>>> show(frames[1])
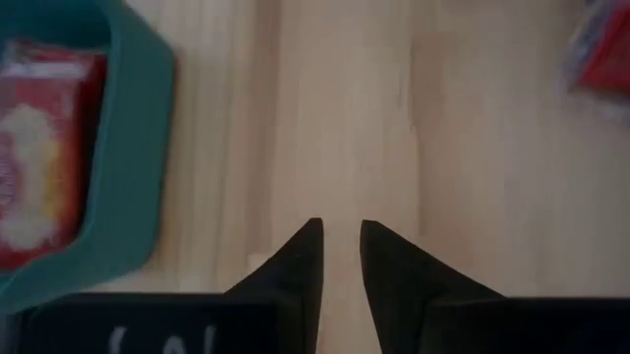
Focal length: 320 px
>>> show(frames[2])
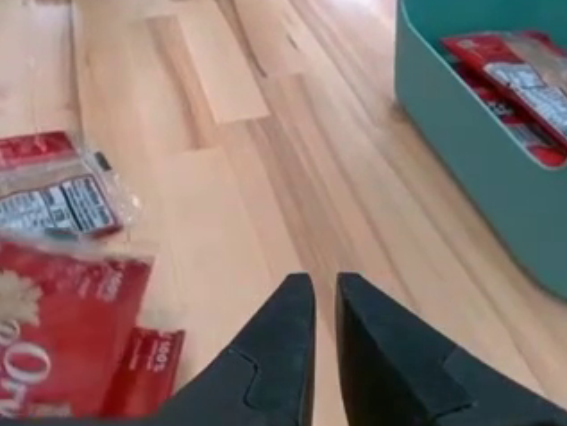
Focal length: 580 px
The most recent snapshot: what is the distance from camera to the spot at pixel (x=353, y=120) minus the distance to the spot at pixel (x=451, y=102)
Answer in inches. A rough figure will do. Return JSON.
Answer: {"value_in": 3}
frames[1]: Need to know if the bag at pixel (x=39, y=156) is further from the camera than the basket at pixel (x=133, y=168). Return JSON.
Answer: {"value": false}
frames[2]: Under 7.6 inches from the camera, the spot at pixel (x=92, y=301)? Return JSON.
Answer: {"value": false}
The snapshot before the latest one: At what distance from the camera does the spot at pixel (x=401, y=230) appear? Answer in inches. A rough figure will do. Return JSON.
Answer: {"value_in": 9}
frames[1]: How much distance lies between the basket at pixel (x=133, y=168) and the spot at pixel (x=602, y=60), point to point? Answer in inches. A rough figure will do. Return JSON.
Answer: {"value_in": 13}
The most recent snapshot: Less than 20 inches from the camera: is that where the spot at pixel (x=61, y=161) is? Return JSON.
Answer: {"value": true}
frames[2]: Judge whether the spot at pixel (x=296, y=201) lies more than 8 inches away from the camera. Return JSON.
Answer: {"value": true}
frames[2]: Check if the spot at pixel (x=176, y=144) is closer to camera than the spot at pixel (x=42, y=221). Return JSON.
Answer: {"value": false}
